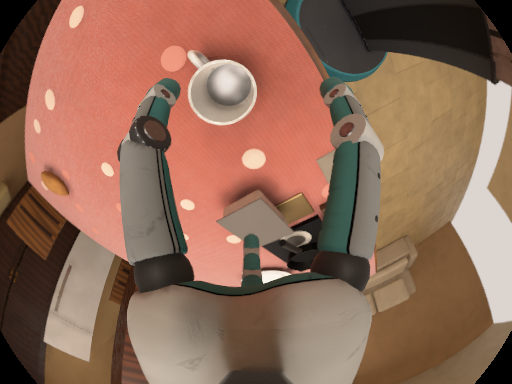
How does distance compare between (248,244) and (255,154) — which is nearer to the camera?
(248,244)

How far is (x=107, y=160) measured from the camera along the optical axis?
34.2 cm

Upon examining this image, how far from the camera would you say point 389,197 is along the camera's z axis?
161.6 cm

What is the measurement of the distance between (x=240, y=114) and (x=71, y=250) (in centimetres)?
246.3

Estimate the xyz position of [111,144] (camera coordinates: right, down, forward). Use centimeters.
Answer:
(-35.3, -11.6, 31.5)

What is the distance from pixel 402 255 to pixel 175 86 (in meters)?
3.479

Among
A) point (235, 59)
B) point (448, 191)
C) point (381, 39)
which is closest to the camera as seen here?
point (235, 59)

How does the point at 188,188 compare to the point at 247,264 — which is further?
the point at 188,188

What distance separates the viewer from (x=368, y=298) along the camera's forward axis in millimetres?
2531

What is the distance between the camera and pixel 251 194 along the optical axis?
0.397m

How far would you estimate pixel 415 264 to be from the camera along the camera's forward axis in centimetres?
256.2

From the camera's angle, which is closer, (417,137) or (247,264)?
(247,264)

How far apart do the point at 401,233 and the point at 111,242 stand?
365.6 cm

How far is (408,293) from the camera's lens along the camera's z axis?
2.041m

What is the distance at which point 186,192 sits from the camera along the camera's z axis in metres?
0.429

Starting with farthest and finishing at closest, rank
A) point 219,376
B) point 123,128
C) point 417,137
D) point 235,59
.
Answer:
point 417,137 → point 123,128 → point 235,59 → point 219,376

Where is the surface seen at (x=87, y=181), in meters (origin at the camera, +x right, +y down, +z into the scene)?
(-0.543, -0.034, 0.379)

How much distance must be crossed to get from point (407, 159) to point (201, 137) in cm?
188.4

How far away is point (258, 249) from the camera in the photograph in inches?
7.05

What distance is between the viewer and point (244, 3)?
0.538 ft

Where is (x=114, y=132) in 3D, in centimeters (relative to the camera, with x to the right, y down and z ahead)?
(-32.8, -13.8, 29.7)

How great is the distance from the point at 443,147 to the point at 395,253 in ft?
6.379

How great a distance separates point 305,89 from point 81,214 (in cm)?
91.7
